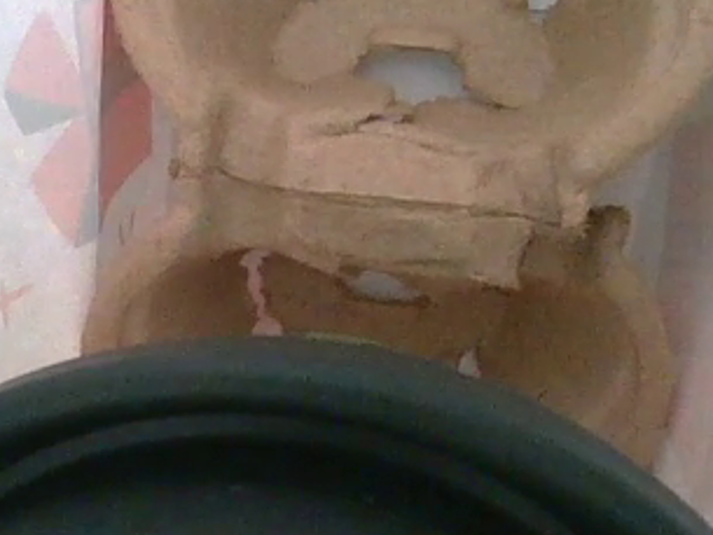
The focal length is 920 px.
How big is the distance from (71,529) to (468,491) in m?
0.03

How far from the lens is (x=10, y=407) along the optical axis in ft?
0.20

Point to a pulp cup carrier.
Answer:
[417,75]

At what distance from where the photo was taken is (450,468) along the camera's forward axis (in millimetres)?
62

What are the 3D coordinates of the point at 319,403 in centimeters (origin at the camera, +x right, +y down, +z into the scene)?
(-0.3, 0.9, 6.1)

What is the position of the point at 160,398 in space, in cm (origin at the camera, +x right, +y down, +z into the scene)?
(-1.3, 0.9, 6.0)

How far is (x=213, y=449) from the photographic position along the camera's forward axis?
62mm

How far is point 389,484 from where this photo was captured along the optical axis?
0.202 ft

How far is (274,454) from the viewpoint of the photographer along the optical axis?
0.203 ft

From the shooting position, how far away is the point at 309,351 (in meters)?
0.06

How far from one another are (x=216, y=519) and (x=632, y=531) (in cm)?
2.7

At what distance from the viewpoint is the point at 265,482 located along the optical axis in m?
0.06

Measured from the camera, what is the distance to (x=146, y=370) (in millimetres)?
61
